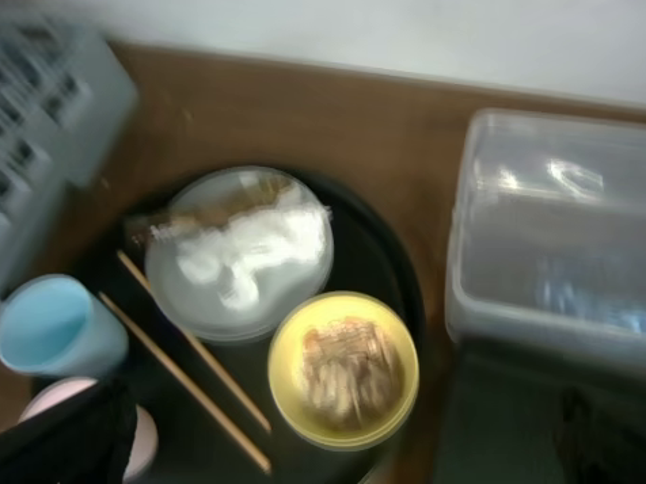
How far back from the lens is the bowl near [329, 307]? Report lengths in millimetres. 389 millimetres or so.
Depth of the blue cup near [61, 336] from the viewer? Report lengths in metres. It's about 0.38 metres away.
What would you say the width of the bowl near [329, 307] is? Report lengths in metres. Just about 0.12 metres.
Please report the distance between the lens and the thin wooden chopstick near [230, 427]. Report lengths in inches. 15 inches or so.
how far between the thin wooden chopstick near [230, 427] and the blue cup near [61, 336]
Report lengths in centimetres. Roughly 17 centimetres.
